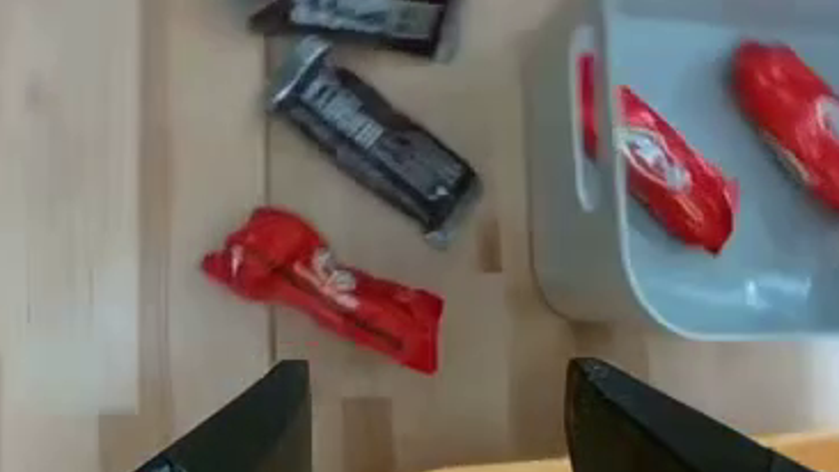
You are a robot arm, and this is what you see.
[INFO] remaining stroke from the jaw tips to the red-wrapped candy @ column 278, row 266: 0.135m
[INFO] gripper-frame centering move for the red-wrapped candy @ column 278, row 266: left by 0.047m and down by 0.028m
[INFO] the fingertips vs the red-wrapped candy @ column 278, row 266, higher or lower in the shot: lower
